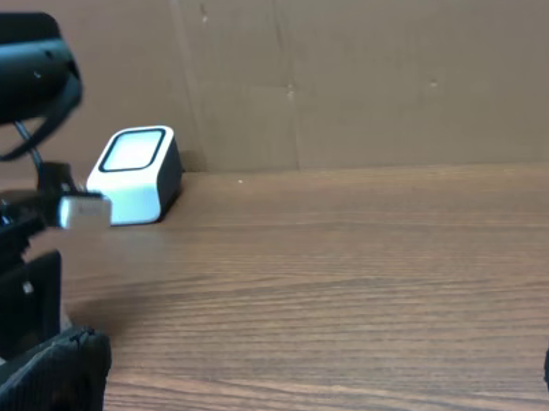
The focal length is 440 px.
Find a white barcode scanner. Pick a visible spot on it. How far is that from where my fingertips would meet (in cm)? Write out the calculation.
Where the fingertips would meet: pixel (335, 349), depth ≈ 9.5 cm
White barcode scanner: pixel (135, 175), depth ≈ 53.4 cm
Forward = object depth − fingertip depth = 53.4 − 9.5 = 43.9 cm
Right of the fingertips ≈ -24.2 cm
Down from the fingertips ≈ -4.8 cm
Straight-line distance = √(forward² + right² + down²) = √(43.9² + (-24.2)² + (-4.8)²) = 50.4 cm
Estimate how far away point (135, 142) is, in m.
0.582
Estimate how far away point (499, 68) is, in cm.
55.8
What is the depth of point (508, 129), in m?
0.589
